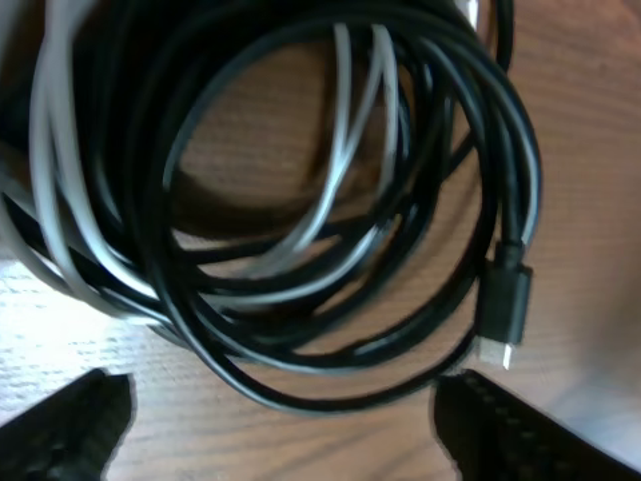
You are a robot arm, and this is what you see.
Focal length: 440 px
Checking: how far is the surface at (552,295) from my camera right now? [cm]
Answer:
23.2 cm
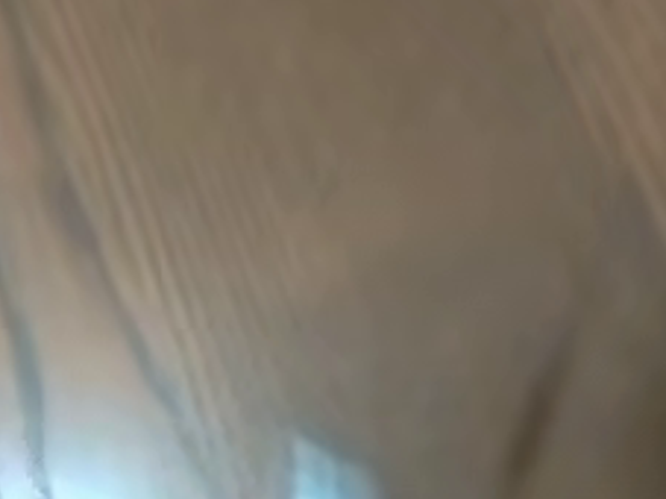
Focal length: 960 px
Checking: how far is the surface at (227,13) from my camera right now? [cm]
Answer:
39.6 cm
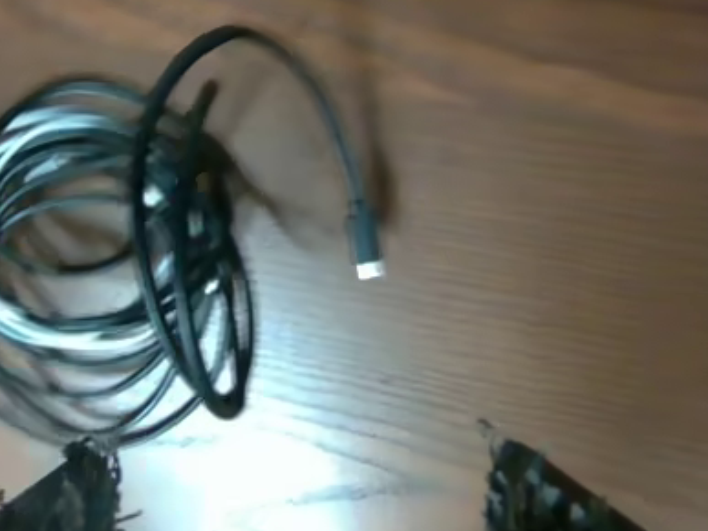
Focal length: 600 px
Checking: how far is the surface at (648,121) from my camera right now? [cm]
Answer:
25.9 cm
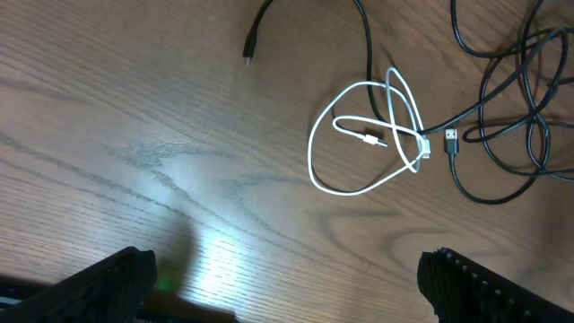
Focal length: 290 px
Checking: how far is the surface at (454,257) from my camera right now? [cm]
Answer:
8.6 cm
